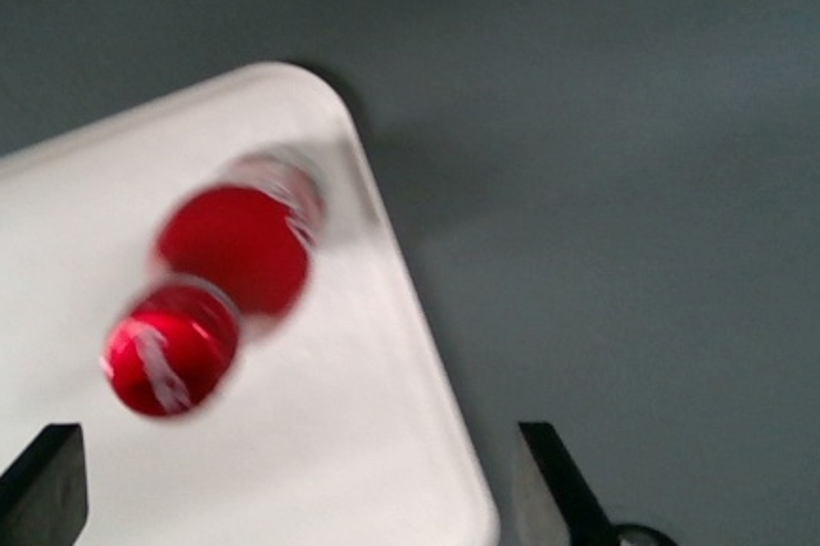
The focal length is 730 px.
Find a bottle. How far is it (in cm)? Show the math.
Location: (229, 263)
Edges: (159, 231), (264, 329)
Span in pixels = √((264 - 159)² + (329 - 231)²) = 144 px
Physical span ≈ 4.9 cm
Distance = focal length · physical span / span in pixels = 730 · 4.9 / 144 = 24.8 cm
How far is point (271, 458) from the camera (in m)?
0.350
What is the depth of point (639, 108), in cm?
32.1
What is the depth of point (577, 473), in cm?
11.4
